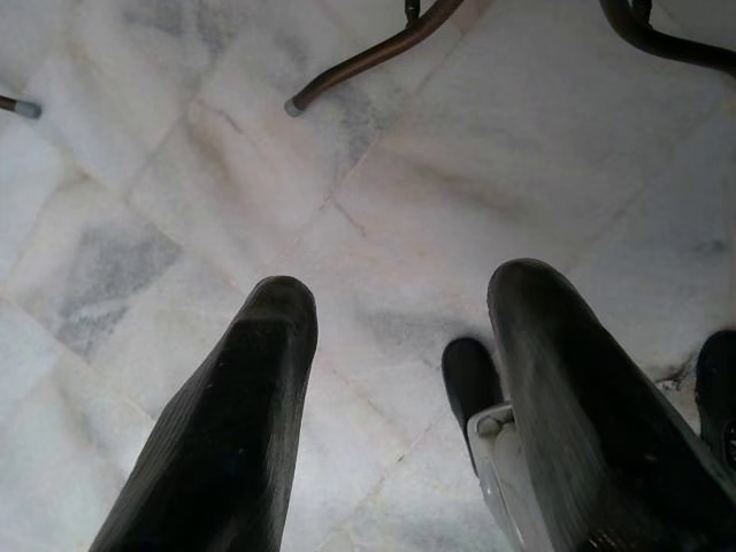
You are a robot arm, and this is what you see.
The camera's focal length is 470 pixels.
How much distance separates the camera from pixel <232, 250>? 71.4 centimeters
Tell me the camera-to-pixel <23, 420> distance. 78.7 centimeters
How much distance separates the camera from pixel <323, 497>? 68.6 centimeters
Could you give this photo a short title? Gripper above a marble-look floor
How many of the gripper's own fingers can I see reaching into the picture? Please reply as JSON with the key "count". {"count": 2}
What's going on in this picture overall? Two dark gripper fingers point out over a pale, marble-look tiled floor with grey and pinkish veining. Curved brown metal legs, probably from furniture, stand along the top, and what look like dark shoes show at the lower right. A pale grey piece can also be seen beside the right finger.
